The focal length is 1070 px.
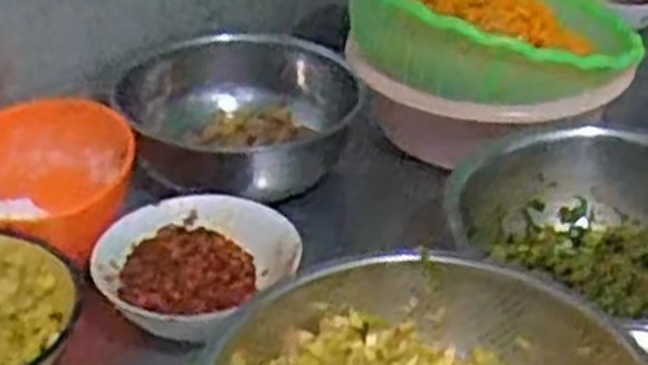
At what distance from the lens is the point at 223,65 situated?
3.383ft

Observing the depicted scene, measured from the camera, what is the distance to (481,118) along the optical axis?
3.053ft

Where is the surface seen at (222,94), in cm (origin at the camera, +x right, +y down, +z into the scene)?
(-9.6, -8.4, 103.7)

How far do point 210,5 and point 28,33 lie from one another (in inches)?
6.77

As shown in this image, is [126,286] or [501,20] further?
[501,20]

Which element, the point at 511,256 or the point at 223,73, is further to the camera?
the point at 223,73

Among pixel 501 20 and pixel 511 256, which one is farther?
pixel 501 20

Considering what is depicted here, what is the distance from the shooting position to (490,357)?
2.252ft

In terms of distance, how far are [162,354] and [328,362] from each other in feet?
0.698

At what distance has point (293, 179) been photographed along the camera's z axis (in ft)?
3.075

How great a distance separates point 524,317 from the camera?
0.674 metres

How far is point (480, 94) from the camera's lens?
3.009ft

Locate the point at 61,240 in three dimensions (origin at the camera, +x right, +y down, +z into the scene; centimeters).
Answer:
(-18.7, 4.1, 79.9)

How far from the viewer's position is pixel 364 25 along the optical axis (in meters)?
0.972

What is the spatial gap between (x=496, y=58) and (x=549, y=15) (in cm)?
16.7

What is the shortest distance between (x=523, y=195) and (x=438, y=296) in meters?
0.239

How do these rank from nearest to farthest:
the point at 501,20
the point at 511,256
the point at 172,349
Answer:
the point at 172,349 → the point at 511,256 → the point at 501,20

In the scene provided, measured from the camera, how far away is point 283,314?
2.218 feet

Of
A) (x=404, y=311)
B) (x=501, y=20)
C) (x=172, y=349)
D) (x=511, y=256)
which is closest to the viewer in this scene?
(x=404, y=311)

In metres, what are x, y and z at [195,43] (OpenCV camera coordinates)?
(-0.118, -0.129, 1.011)

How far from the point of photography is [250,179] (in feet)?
3.079

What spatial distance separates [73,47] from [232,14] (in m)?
0.155

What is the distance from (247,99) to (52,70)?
0.615 ft
